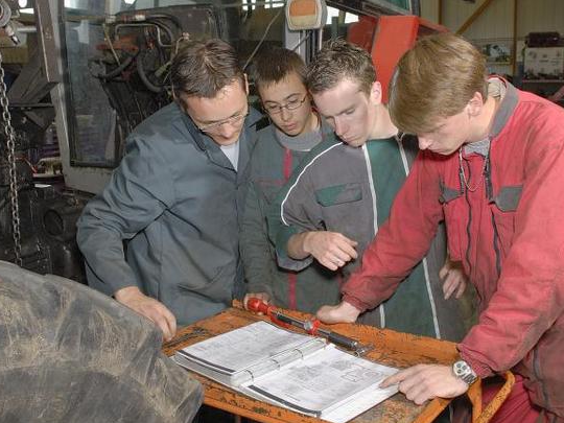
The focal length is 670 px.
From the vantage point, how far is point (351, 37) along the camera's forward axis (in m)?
3.20

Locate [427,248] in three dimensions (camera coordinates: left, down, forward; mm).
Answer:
(-438, 110, 1998)

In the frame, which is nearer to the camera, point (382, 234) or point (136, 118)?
point (382, 234)

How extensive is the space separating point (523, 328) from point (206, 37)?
7.05 ft

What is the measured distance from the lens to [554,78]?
52.9 feet

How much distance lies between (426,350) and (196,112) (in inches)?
37.3

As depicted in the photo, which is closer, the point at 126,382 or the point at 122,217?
the point at 126,382

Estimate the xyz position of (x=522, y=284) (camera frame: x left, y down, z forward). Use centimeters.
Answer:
(-52, 16, 144)

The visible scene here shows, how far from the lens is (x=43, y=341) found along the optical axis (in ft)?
3.77

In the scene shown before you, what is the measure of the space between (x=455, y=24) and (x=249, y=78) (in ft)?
59.2

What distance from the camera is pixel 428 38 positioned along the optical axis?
5.16 feet

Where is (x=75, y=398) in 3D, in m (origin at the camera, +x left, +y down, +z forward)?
(0.37, 0.33, 1.19)

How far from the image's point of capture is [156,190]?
2.05m

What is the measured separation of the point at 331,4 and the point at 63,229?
1.36 m

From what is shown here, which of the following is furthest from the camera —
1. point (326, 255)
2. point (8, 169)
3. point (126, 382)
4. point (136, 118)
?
point (136, 118)

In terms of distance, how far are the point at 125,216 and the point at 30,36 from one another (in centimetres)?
131

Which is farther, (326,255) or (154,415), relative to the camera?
(326,255)

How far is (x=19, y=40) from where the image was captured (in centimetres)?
207

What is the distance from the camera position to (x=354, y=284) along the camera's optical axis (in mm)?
1985

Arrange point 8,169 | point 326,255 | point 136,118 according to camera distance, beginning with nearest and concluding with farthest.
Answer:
point 326,255
point 8,169
point 136,118

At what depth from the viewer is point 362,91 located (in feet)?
6.55

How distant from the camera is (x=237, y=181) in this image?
2.23 metres

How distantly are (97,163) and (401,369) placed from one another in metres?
1.96
